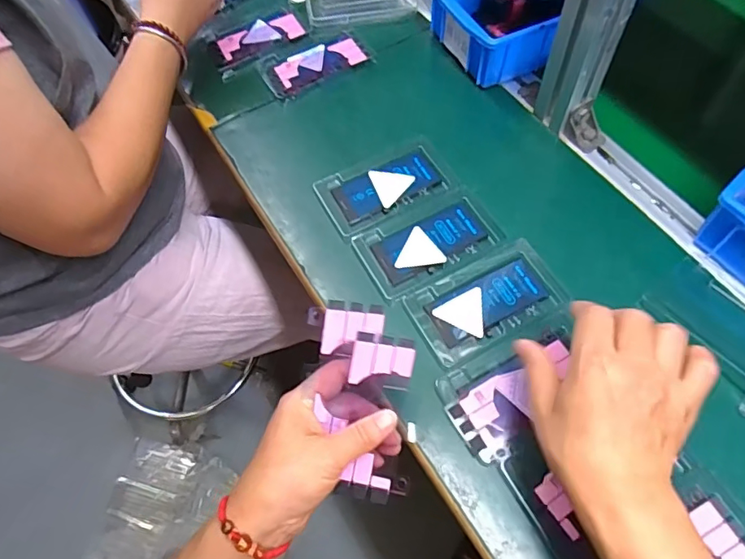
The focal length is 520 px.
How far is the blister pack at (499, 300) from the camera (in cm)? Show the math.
Endpoints: (423, 337), (546, 267)
Physical span: about 12.1 cm
Apparent span = sqrt((546 - 423)^2 + (337 - 267)^2) = 142 px
Depth = focal length * physical span / apparent span = 520 * 12.1 / 142 = 44.3 cm
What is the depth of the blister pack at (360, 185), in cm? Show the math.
Endpoints: (326, 212), (434, 160)
Physical span: about 11.6 cm
Apparent span = sqrt((434 - 326)^2 + (212 - 160)^2) = 120 px
Depth = focal length * physical span / apparent span = 520 * 11.6 / 120 = 50.3 cm
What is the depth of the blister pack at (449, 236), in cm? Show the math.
Endpoints: (367, 272), (487, 215)
Physical span: about 12.2 cm
Apparent span = sqrt((487 - 367)^2 + (272 - 215)^2) = 133 px
Depth = focal length * physical span / apparent span = 520 * 12.2 / 133 = 47.7 cm
